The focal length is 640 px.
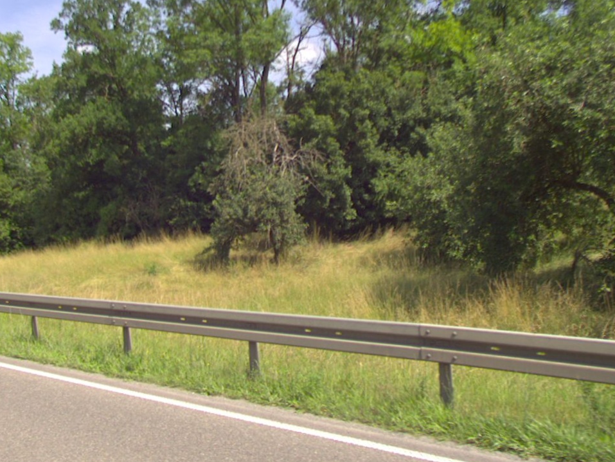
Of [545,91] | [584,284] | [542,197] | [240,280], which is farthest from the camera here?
[240,280]

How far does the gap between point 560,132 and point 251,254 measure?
20566mm

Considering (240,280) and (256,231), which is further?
(256,231)

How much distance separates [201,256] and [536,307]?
73.2ft

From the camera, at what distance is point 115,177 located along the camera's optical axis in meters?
46.9

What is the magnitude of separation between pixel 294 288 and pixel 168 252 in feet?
52.7

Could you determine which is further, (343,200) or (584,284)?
(343,200)

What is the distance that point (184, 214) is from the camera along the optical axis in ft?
137

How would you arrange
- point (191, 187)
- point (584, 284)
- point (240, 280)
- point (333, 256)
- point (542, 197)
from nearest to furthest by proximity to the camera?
point (584, 284) → point (542, 197) → point (240, 280) → point (333, 256) → point (191, 187)

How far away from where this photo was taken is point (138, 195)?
152ft

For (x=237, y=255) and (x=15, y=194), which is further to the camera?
(x=15, y=194)

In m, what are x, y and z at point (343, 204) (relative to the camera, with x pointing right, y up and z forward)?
(1.67, 1.29, 32.58)

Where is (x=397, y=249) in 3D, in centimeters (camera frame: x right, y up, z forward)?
(387, -83, 2961)

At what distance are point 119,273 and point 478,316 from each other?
20900mm

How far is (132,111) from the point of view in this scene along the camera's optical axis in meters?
45.6

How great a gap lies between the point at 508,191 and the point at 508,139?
7.54 feet

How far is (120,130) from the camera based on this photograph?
43370 mm

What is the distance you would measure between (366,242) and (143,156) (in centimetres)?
2258

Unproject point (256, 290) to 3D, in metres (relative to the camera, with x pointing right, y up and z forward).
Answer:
(-1.88, -2.09, 23.20)

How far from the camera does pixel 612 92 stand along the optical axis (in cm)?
1429

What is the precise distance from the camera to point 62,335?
33.3 feet

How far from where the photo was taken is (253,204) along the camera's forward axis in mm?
27894

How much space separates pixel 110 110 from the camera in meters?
47.5
